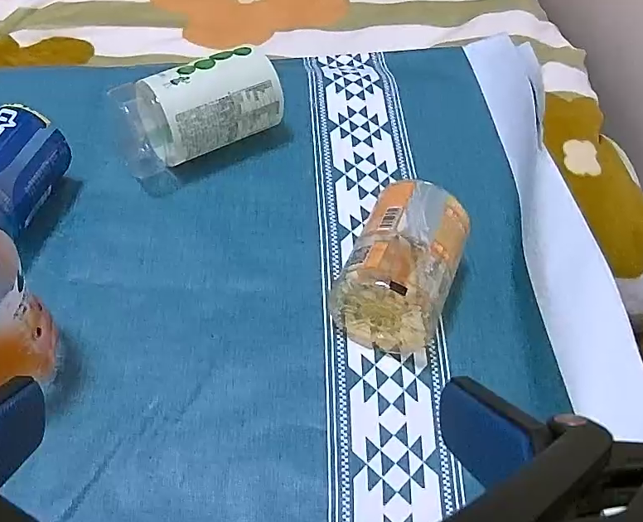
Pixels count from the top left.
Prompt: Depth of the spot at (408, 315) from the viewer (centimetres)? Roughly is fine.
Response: 31 cm

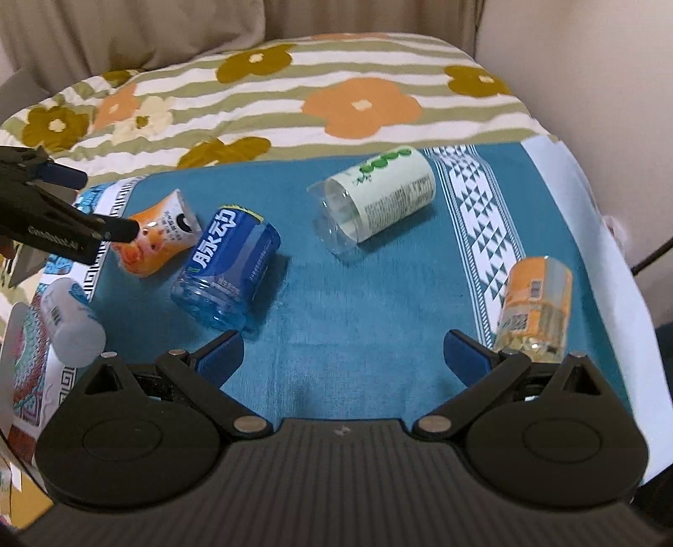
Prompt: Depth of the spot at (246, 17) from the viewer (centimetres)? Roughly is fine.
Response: 88 cm

